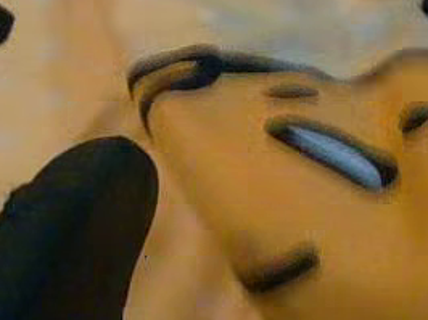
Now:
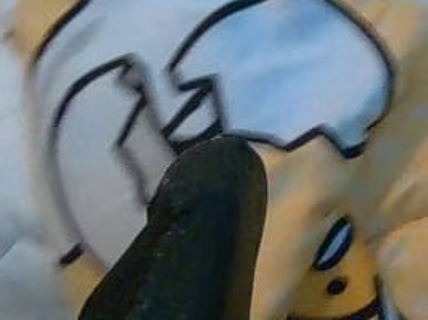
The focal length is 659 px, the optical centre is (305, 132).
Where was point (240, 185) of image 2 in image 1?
on the gripper
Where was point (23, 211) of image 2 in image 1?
out of view
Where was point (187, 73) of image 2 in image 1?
out of view
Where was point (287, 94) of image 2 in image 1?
out of view
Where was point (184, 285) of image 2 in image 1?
on the gripper
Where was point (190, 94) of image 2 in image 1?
out of view
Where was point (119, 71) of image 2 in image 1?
out of view
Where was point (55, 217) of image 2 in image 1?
out of view
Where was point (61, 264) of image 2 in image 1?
out of view
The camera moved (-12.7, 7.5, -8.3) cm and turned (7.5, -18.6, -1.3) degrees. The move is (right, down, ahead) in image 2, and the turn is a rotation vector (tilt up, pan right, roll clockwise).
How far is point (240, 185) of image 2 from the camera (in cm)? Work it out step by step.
Match in image 1: it moves with the camera, so can't triangulate
Depth: about 8.3 cm
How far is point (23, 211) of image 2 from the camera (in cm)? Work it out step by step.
Match in image 1: out of view, so can't triangulate
Depth: about 40.9 cm
